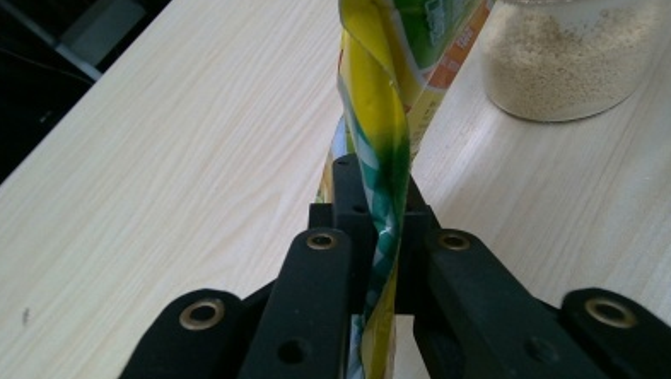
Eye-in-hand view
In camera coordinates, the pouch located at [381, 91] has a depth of 7.2 cm.
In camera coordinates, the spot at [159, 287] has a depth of 25.1 cm.
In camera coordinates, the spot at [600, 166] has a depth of 17.2 cm.
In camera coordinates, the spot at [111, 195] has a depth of 32.6 cm.
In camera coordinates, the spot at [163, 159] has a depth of 32.0 cm.
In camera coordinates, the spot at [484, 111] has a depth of 21.2 cm.
